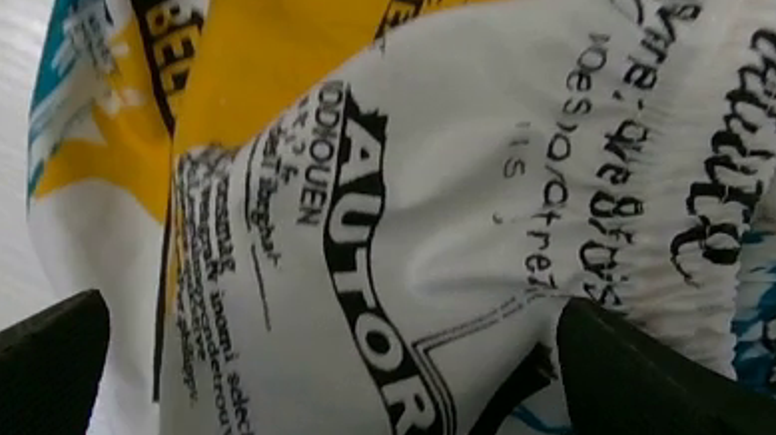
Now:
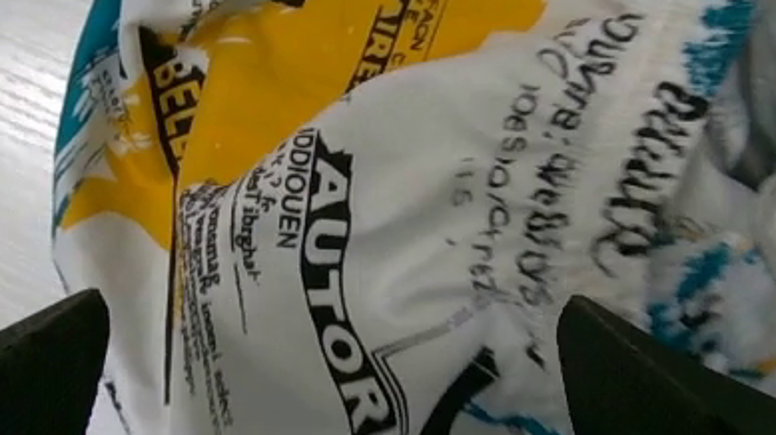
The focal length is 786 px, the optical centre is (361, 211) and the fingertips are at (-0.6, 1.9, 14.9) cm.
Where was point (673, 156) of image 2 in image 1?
[771, 127]
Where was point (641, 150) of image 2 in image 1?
[732, 119]
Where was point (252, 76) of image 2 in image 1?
[260, 21]
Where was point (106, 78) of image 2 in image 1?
[93, 24]
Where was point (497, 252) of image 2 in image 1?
[556, 240]
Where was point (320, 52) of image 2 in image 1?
out of view
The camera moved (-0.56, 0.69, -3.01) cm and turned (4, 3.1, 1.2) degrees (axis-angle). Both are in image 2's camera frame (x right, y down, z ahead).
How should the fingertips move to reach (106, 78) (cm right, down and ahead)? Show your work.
Match in image 1: (93, 24)
Lens distortion: small
Corrected for the turn = (93, 24) rotated by (-4, -3.1, -1.2) degrees = (45, 84)
Parallax in x = 45 - 106 = -61 px
Pixels from centre = 45 - 361 = -316 px
Depth = (focal length * move right - pixels from centre * move ahead) / parallax = (786 * (-0.56) - (-316) * (-3.01)) / (-61) = (-440.16 - 951.16) / (-61) = -1391.32 / (-61) = 22.8 cm
Right of the camera = (x - centre x) * depth / focal length = (106 - 361) * 22.8 / 786 = -7.4 cm
Down from the camera = (y - centre y) * depth / focal length = (78 - 211) * 22.8 / 786 = -3.9 cm
From the fingertips = (right, down, depth) - fingertips = (-7.4, -3.9, 22.8) - (-0.6, 1.9, 14.9) = (-6.8, -5.8, 7.9) cm
If I closed now, would that point be between the fingertips? no
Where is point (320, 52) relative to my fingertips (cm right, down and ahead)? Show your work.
Match in image 1: out of view, so can't triangulate
Estimated depth: about 21.6 cm
Right of the camera = (x - centre x) * depth / focal length = (320 - 361) * 21.6 / 786 = -1.1 cm
Down from the camera = (y - centre y) * depth / focal length = (52 - 211) * 21.6 / 786 = -4.4 cm
From the fingertips = (right, down, depth) - fingertips = (-1.1, -4.4, 21.6) - (-0.6, 1.9, 14.9) = (-0.5, -6.3, 6.7) cm
If I closed now, would that point be between the fingertips? no
